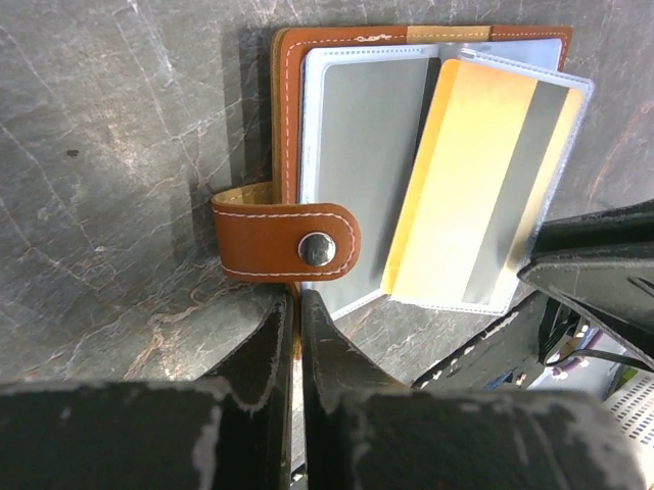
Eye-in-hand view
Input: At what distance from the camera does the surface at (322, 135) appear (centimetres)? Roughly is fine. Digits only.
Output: 12
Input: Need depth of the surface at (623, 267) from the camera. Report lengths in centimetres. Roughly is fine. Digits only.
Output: 16
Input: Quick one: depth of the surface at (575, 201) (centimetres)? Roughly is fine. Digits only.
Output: 32
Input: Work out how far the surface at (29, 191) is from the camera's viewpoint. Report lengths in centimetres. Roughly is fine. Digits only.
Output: 9
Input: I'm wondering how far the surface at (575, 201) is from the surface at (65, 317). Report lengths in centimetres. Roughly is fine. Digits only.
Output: 33
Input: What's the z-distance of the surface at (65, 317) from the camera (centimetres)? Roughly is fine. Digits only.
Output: 11
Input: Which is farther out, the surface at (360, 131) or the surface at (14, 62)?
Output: surface at (360, 131)
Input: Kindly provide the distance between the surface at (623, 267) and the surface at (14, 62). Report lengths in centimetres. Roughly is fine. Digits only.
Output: 19
